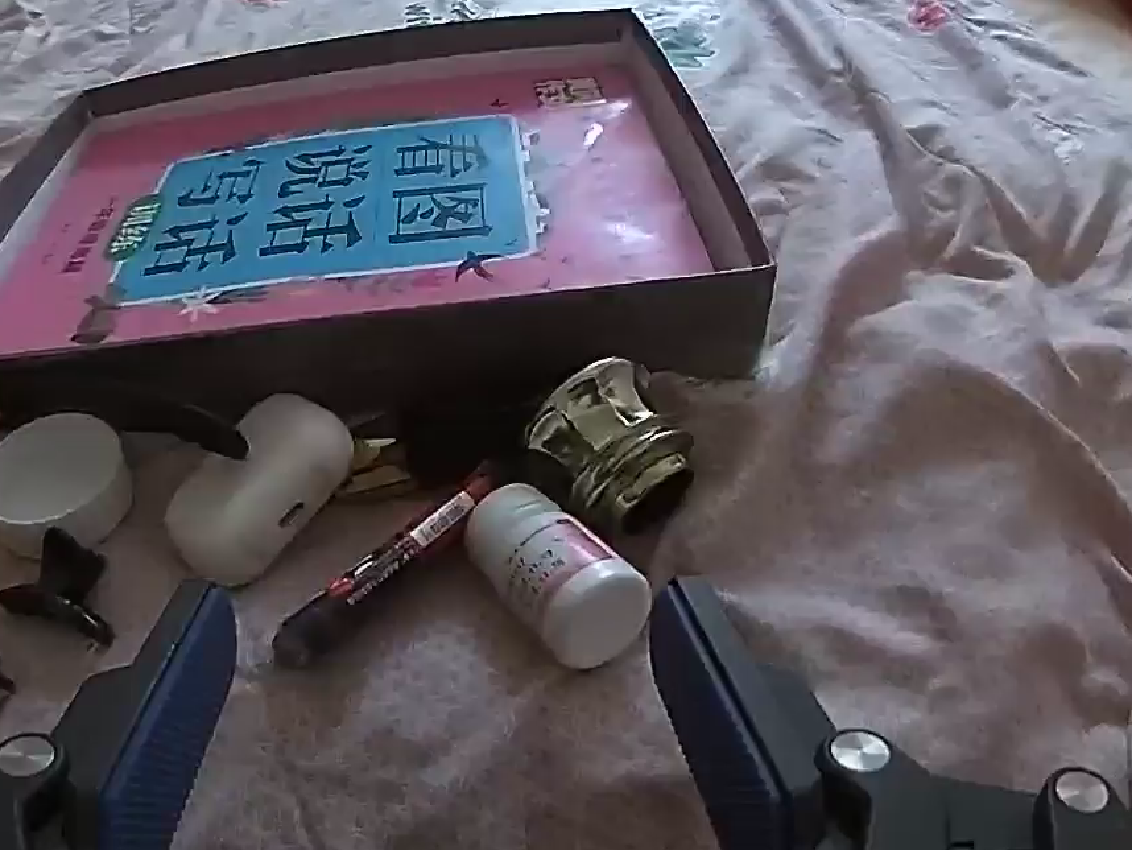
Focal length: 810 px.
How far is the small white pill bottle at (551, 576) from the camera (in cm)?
18.4
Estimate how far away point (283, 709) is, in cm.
18.0
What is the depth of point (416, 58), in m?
0.389
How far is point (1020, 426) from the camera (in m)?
0.195
